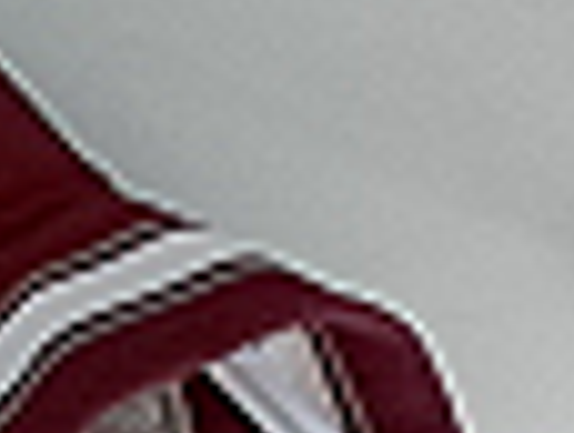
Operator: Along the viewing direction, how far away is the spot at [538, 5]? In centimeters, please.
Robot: 30 cm
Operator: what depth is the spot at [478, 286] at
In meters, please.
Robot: 0.29 m
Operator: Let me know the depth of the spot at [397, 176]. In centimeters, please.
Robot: 30 cm
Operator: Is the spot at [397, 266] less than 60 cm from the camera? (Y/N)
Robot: Y
